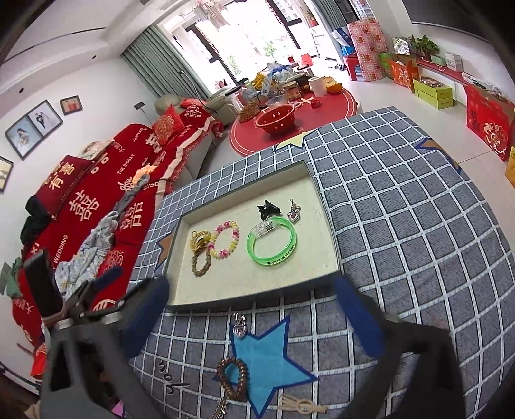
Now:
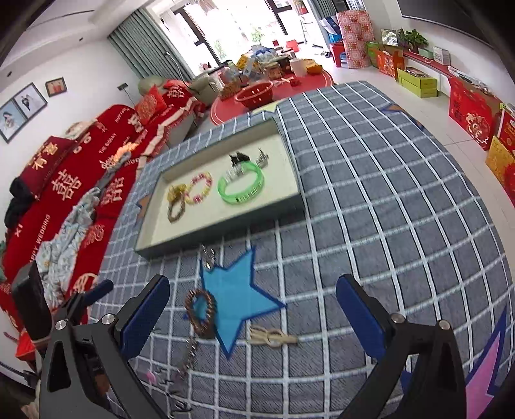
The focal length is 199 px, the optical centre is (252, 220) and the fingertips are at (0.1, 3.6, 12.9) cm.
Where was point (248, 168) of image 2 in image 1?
[279, 222]
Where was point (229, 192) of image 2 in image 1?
[260, 253]
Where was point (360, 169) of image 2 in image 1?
[400, 229]
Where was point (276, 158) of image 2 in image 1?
[309, 211]
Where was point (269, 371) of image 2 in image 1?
out of view
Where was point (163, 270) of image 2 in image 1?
[191, 327]
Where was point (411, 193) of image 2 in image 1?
[449, 258]
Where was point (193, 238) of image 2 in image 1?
[222, 303]
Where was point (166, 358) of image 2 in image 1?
[196, 411]
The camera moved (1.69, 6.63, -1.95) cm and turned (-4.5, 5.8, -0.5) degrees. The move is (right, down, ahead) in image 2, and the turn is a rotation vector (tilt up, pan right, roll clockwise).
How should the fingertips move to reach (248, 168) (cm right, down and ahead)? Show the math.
In image 1: (279, 222)
Lens distortion: small
With the camera's turn undone = (279, 222) rotated by (4.5, -5.8, 0.5) degrees = (259, 207)
Disparity in y = 207 - 168 = 39 px
Pixels from centre = 207 - 220 = -13 px
Depth = (focal length × move down - pixels from centre × move ahead) / disparity = (199 × 6.63 - (-13) × (-1.95)) / 39 = (1319.37 - 25.35) / 39 = 1294.02 / 39 = 33.2 cm
Right of the camera ≈ -0.6 cm
Down from the camera ≈ -8.9 cm
From the fingertips = (right, down, depth) - fingertips = (-0.6, -8.9, 33.2) - (0.1, 3.6, 12.9) = (-0.7, -12.5, 20.3) cm
Between the fingers? no
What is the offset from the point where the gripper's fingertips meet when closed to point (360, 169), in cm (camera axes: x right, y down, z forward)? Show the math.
In image 1: (400, 229)
Lens distortion: too large to triangulate
Estimated depth ≈ 23.6 cm
Right of the camera ≈ 14.8 cm
Down from the camera ≈ -7.0 cm
From the fingertips = (right, down, depth) - fingertips = (14.8, -7.0, 23.6) - (0.1, 3.6, 12.9) = (14.7, -10.6, 10.7) cm
Between the fingers? no
